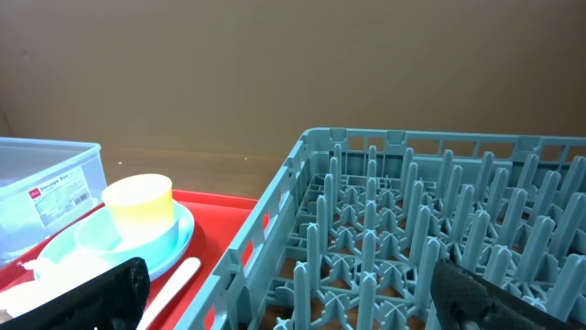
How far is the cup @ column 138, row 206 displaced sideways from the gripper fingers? From here, 17.3 cm to the left.
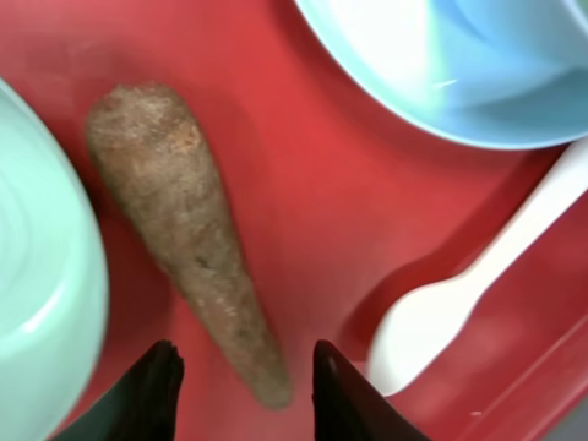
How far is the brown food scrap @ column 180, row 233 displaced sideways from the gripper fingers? From here, 1.8 cm to the left.
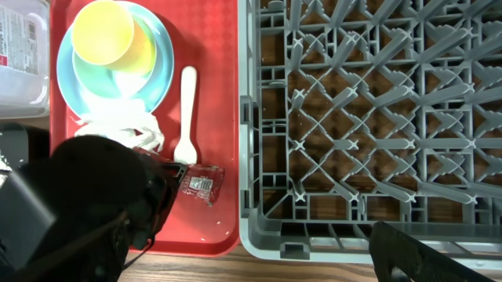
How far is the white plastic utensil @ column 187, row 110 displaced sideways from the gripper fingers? From here, 9.0 cm to the left.
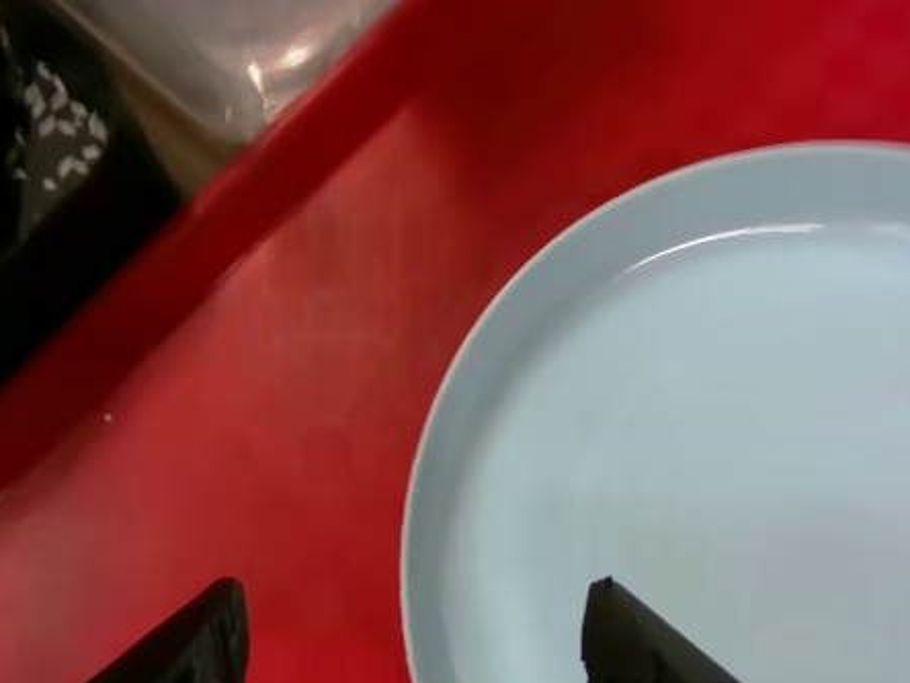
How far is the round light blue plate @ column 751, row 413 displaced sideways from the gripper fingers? From here, 8.0 cm to the right.
